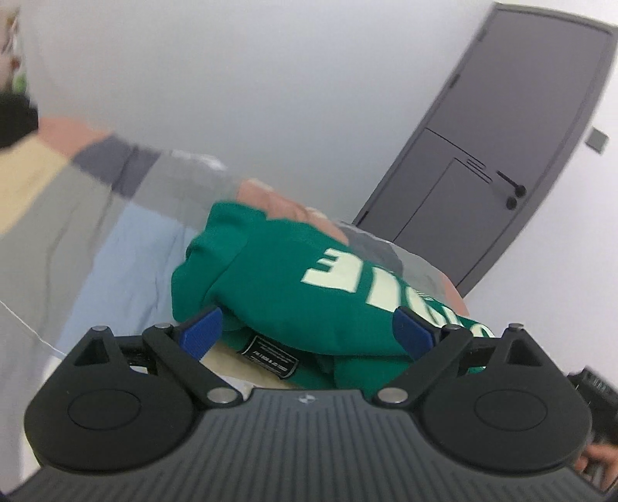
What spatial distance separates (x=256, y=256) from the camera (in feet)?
0.947

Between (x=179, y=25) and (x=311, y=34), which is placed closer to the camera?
(x=179, y=25)

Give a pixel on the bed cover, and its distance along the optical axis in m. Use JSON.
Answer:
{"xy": [116, 251], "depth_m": 0.318}

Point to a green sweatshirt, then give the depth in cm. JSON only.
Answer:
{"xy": [294, 286], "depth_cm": 28.1}

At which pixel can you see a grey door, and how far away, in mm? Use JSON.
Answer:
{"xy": [502, 135], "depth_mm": 1087}

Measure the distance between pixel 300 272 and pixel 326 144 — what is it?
145.1 cm

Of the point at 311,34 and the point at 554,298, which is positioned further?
the point at 311,34

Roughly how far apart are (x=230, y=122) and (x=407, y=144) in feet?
3.526

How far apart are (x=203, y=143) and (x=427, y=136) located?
1275mm

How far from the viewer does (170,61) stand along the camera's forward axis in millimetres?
1073

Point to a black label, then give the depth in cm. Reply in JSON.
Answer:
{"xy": [272, 357], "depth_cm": 28.9}

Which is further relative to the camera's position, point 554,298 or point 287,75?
point 287,75

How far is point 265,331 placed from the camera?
248mm

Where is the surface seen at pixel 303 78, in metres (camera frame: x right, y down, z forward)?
(-0.048, -0.873, 1.333)

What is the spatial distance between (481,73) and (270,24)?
117.4 centimetres

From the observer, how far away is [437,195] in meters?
1.400

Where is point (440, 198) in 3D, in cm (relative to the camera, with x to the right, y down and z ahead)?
(66.0, -24.4, 138.5)

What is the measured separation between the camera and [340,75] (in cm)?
136.0

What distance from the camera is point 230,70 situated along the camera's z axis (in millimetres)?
1207

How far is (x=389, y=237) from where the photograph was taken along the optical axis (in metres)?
1.654

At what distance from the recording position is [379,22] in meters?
1.195
